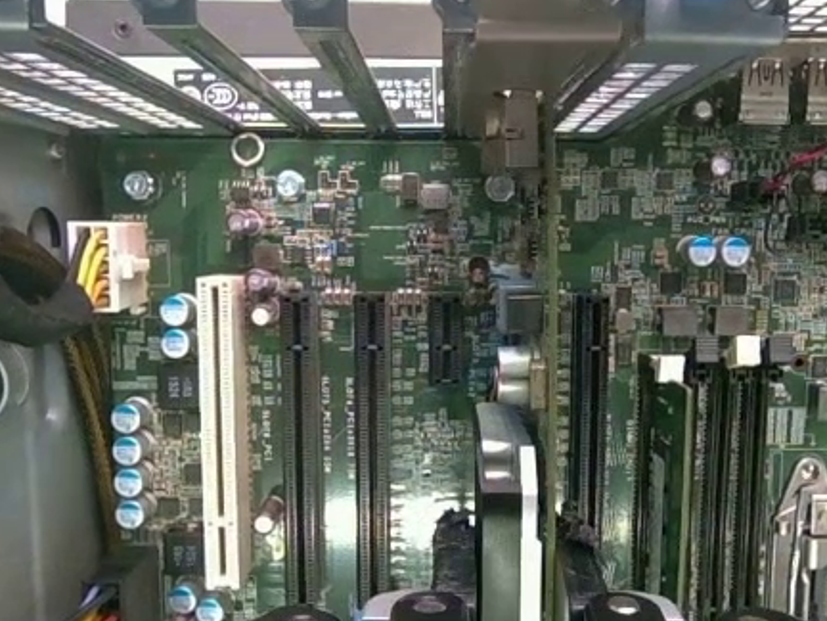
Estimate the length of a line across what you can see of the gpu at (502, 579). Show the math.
Actual span ≈ 1.0 cm
Opposite edges: (480, 579), (541, 579)
Span in pixels = 541 − 480 = 61 px
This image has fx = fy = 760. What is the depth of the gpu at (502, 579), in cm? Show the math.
Depth = focal length × actual span ÷ span in pixels = 760 × 1.0 ÷ 61 = 12.5 cm
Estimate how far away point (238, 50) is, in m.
0.119
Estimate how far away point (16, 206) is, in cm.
17.9
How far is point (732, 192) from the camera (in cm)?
21.3
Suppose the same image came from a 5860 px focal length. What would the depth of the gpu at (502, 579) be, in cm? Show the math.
Depth = focal length × actual span ÷ span in pixels = 5860 × 1.0 ÷ 61 = 96.1 cm
